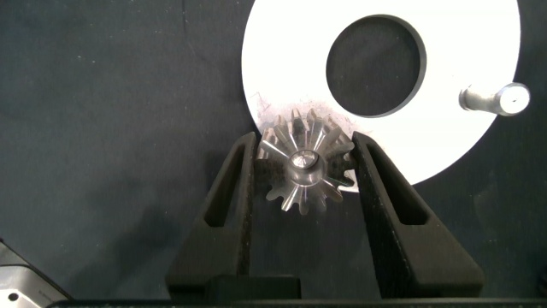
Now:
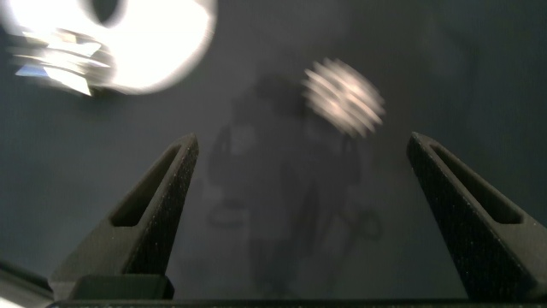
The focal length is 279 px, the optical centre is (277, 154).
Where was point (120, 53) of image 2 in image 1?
hidden
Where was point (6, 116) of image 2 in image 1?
[163, 162]
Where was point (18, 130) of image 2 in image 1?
[169, 182]
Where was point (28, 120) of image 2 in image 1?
[188, 175]
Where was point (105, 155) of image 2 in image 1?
[263, 246]
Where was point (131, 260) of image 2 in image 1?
on the gripper
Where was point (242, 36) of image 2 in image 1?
[510, 184]
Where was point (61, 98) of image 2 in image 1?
hidden
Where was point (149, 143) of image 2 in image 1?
[324, 253]
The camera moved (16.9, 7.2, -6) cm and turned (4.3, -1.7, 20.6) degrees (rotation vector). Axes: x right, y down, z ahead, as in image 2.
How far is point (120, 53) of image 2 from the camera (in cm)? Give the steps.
Same point in image 1: hidden, so can't triangulate
Depth by eye ≈ 21.4 cm
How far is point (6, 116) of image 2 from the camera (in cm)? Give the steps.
Same point in image 1: (163, 162)
Lens distortion: small
Without the rotation = (163, 162) rotated by (-4.3, 1.7, -20.6) degrees = (185, 221)
Parallax in x = 185 - 6 = 179 px
Pixels from centre = 185 - 277 = -92 px
Depth = (focal length × move right - pixels from centre × move ahead) / parallax = (279 × 16.9 - (-92) × (-6)) / 179 = (4715.1 - 552) / 179 = 4163.1 / 179 = 23.3 cm
